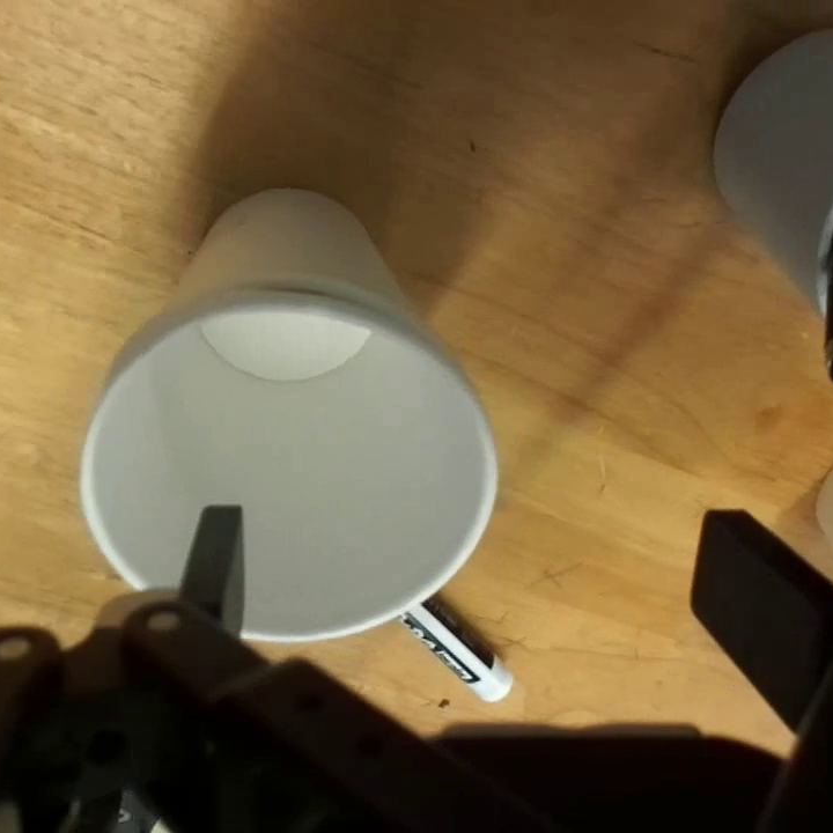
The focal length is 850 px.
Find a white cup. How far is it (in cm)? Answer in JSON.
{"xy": [290, 408], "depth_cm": 27.1}
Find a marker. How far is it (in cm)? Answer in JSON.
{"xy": [486, 684], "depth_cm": 36.0}
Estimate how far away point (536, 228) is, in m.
0.271
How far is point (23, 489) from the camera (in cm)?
31.9
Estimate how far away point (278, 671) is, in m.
0.096
